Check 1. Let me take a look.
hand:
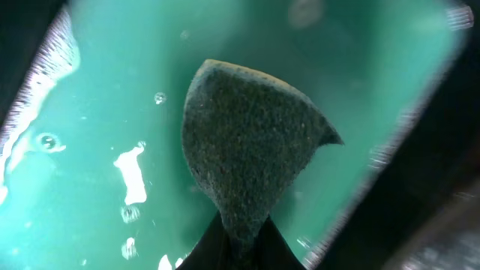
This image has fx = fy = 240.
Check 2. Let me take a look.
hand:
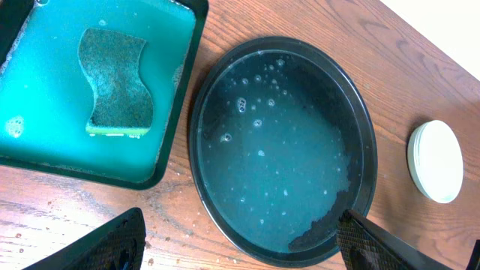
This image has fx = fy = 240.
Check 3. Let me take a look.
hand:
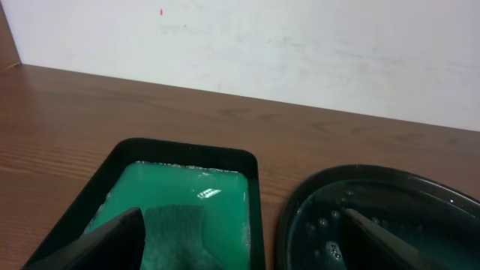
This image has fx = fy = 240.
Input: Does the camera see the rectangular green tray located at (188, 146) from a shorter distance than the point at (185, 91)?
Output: Yes
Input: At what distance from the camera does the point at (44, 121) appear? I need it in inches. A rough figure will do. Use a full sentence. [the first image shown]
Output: The point at (44, 121) has a depth from the camera of 4 inches.
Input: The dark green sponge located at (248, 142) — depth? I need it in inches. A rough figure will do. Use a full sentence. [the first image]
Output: The distance from the camera to the dark green sponge located at (248, 142) comes out to 3 inches.
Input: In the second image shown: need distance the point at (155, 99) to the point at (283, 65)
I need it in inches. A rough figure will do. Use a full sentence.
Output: The distance of the point at (155, 99) from the point at (283, 65) is about 9 inches.
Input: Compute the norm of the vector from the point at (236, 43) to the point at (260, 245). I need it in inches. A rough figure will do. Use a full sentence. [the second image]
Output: The 3D distance between the point at (236, 43) and the point at (260, 245) comes to 12 inches.
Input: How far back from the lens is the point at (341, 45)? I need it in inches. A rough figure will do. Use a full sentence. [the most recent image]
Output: The photo places the point at (341, 45) at a depth of 21 inches.
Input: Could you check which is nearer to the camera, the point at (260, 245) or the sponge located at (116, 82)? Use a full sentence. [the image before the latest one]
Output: Of the two, the point at (260, 245) and the sponge located at (116, 82), the one nearest the camera is the sponge located at (116, 82).
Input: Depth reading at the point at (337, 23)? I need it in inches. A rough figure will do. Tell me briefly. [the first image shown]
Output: The depth at the point at (337, 23) is 5 inches.
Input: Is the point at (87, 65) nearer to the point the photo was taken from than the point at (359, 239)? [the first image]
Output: Yes
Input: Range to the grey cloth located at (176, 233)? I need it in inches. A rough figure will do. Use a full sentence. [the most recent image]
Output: The distance from the camera to the grey cloth located at (176, 233) is 9 inches.
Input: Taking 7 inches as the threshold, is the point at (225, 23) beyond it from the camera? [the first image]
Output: No
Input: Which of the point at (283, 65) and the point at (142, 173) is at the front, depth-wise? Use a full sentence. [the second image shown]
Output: Of the point at (283, 65) and the point at (142, 173), the lower depth value goes to the point at (142, 173).
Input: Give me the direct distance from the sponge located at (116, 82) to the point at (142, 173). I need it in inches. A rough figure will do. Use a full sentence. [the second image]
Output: Going straight from the sponge located at (116, 82) to the point at (142, 173) covers 4 inches.
